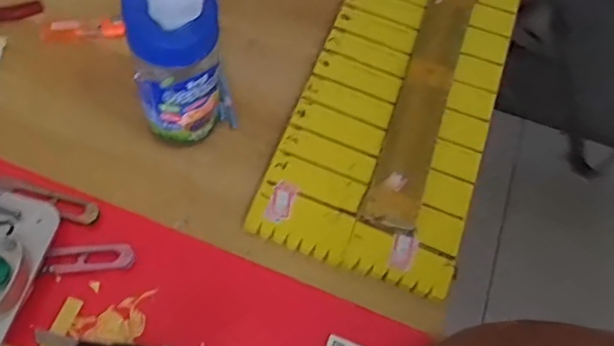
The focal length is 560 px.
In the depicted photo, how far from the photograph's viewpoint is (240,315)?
416mm

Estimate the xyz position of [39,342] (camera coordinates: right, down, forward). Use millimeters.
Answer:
(-189, 120, 380)

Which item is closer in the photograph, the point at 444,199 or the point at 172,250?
the point at 172,250

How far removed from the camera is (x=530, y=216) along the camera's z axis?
1373mm

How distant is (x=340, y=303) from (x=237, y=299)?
7.9 centimetres

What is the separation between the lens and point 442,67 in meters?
0.52

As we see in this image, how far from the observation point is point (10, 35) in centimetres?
50.5

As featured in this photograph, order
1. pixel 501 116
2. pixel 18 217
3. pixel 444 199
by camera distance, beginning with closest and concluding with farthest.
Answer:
pixel 18 217, pixel 444 199, pixel 501 116

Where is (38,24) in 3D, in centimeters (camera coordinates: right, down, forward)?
(-25.6, -14.2, 51.1)

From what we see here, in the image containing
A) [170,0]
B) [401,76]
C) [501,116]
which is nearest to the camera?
[170,0]

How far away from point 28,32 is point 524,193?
3.773 ft

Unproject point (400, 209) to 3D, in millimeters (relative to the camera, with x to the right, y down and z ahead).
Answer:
(74, 29, 462)

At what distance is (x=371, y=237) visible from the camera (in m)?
0.45

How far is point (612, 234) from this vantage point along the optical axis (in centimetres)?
133.1

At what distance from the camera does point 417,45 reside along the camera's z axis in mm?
550

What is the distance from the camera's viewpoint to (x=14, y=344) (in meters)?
0.38

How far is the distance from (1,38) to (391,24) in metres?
0.37

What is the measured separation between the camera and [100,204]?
43.8 cm

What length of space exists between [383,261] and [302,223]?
0.07 meters

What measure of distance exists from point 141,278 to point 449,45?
35.7cm

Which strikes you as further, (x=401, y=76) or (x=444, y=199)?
(x=401, y=76)

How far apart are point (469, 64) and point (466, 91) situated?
0.04m
